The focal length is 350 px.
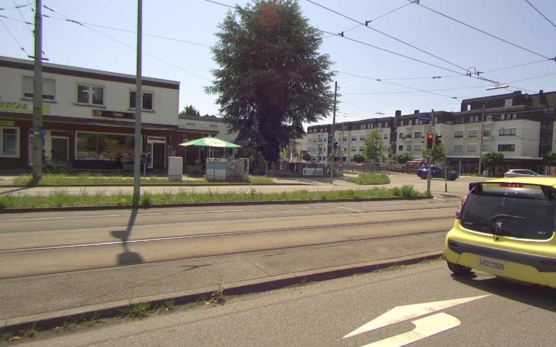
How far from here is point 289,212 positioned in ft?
32.6

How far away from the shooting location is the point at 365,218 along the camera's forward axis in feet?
30.3

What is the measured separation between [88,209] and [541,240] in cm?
943

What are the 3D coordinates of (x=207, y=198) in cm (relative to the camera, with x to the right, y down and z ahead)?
(-225, 77, 1123)

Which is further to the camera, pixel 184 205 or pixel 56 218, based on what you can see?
pixel 184 205

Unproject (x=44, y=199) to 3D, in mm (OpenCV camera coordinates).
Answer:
(-6141, 652, 9467)

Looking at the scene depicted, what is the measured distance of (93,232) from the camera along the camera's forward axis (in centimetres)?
665

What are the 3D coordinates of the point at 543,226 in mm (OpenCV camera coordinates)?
(3152, 610, 4035)

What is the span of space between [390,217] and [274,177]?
1626 centimetres

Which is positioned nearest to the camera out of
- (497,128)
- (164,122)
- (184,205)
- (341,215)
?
(341,215)

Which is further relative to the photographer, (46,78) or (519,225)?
(46,78)

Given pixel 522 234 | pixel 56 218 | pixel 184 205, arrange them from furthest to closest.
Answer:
pixel 184 205, pixel 56 218, pixel 522 234

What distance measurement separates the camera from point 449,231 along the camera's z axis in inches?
195

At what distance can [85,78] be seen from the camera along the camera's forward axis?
24.4m

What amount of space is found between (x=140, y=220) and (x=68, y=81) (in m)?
20.5

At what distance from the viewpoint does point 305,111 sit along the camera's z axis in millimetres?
38989

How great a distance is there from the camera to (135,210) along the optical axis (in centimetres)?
941

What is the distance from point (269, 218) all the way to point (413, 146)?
74.1 m

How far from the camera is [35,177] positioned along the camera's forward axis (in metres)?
17.5

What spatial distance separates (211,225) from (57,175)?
14604 millimetres

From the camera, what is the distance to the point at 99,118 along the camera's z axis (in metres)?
24.9

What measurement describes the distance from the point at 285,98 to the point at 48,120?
21.7m

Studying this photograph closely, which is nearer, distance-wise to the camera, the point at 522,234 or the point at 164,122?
the point at 522,234
